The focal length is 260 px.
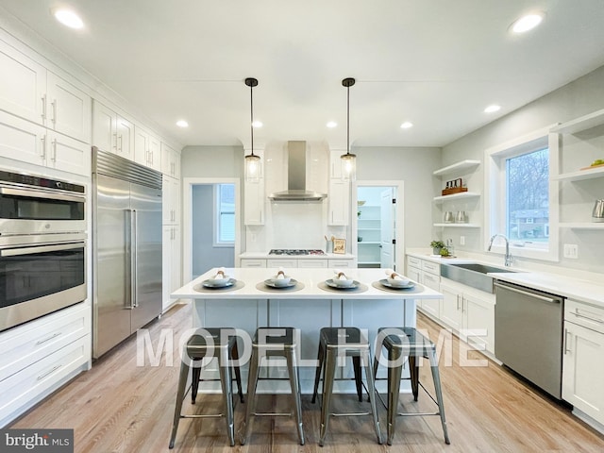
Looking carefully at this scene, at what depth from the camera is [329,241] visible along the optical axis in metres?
4.40

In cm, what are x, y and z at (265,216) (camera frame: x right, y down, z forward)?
(-61, -17, 446)

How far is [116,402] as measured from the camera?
78.5 inches

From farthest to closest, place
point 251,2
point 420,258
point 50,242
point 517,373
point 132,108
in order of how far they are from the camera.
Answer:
point 420,258
point 132,108
point 517,373
point 50,242
point 251,2

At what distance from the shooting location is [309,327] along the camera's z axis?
210 cm

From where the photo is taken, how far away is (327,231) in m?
4.47

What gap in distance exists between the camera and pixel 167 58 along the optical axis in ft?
6.95

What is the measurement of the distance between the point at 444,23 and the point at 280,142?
2.91 meters

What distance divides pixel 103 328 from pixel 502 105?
186 inches

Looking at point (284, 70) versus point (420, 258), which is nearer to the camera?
point (284, 70)

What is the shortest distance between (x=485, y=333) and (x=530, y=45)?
253cm

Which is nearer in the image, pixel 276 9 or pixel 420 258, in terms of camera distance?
pixel 276 9

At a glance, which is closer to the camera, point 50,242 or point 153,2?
point 153,2

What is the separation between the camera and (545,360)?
6.66 feet

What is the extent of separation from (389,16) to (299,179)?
8.64 ft

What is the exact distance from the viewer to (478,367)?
8.29 feet

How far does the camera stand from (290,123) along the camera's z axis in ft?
11.5

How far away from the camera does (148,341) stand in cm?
304

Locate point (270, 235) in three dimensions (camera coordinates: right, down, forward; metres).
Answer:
(-0.54, 0.15, 4.50)

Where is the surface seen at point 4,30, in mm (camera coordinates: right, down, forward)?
(-1905, -1253, 1688)

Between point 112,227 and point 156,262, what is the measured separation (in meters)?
0.93

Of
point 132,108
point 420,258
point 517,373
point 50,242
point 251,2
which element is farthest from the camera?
point 420,258

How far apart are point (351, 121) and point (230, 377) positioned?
3.09 metres
